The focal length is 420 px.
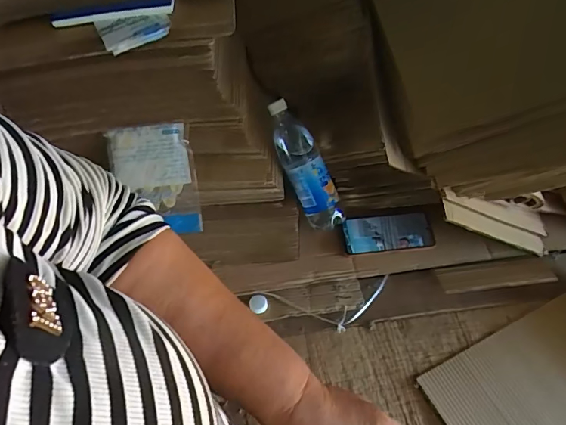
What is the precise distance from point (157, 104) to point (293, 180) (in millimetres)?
244

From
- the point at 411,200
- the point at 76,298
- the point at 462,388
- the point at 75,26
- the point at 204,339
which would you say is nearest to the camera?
the point at 76,298

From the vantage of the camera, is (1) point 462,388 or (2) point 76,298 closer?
(2) point 76,298

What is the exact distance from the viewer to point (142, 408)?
0.17 m

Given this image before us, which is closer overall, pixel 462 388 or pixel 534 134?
pixel 534 134

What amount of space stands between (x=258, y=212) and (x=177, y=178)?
0.15 metres

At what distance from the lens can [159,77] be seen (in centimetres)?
61.7

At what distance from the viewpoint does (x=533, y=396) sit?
0.67m

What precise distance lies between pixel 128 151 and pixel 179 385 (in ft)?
1.76

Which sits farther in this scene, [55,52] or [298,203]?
[298,203]

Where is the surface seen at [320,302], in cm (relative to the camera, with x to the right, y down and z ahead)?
(6.4, 15.5, 73.2)

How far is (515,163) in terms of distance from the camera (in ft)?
1.85

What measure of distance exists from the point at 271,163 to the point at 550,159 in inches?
15.63

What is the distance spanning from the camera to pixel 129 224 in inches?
12.42

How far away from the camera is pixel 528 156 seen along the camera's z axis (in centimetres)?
56.5

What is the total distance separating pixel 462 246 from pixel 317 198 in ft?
0.90

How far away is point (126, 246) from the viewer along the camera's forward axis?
307 mm

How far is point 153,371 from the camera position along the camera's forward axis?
18.4 centimetres

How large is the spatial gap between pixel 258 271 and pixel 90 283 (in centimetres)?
52.8

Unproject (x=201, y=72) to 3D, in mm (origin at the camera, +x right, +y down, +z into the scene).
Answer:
(-119, -205, 617)

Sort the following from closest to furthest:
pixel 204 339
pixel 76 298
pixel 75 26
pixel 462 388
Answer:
pixel 76 298 < pixel 204 339 < pixel 75 26 < pixel 462 388

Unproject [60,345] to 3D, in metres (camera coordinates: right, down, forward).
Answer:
(-0.084, 0.050, 0.159)

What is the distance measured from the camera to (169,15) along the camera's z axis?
1.827 feet
